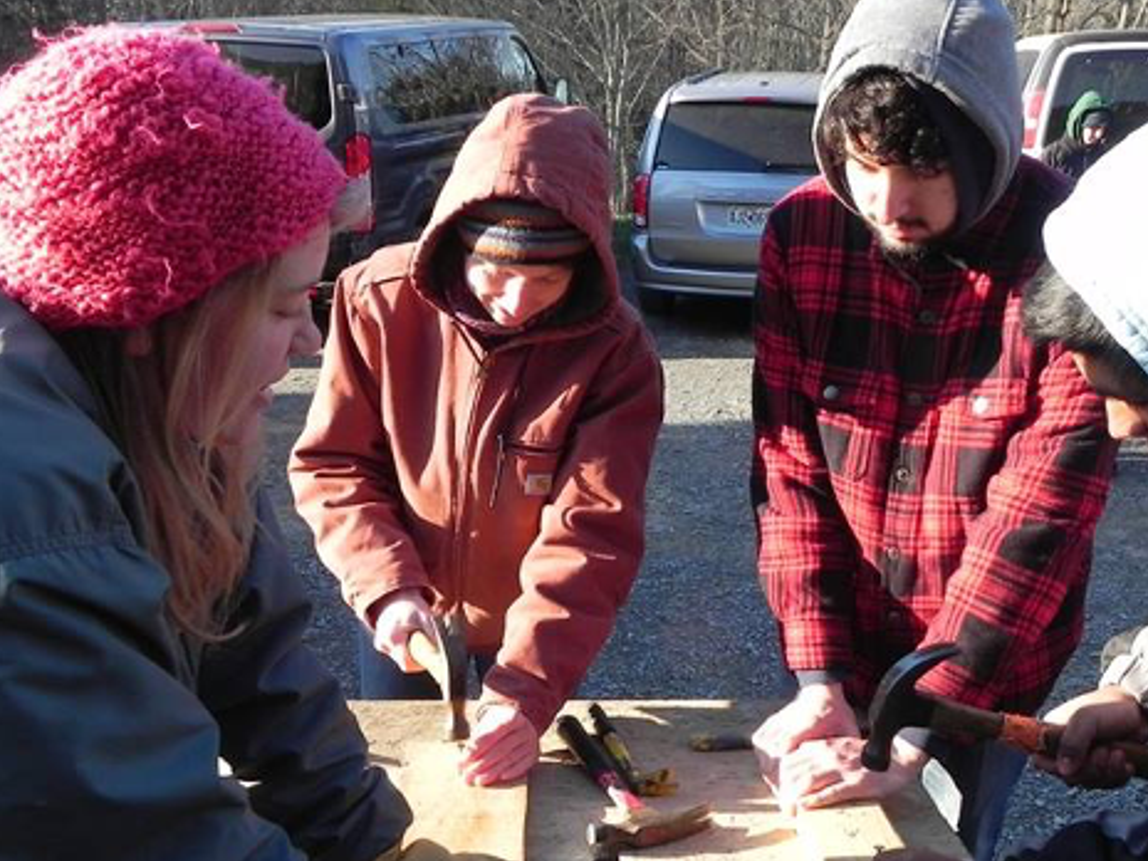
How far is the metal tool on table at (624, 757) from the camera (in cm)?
221.9
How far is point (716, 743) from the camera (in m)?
2.395
